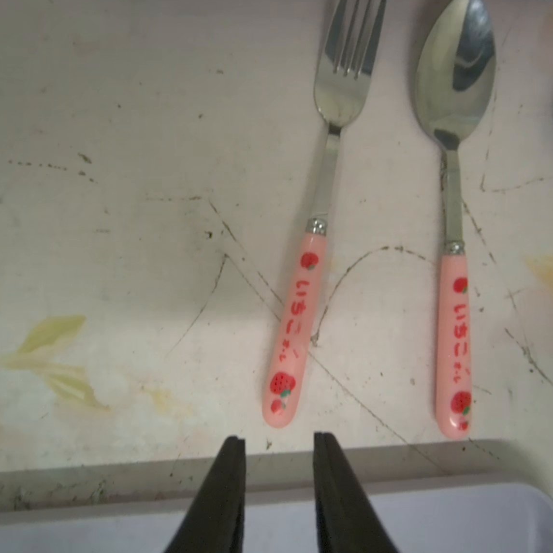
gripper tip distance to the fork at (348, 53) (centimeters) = 14.7
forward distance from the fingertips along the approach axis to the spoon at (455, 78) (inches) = 3.7
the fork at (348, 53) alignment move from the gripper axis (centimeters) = 2.9 to the right; 10.3 up
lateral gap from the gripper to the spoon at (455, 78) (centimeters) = 7.3 to the right
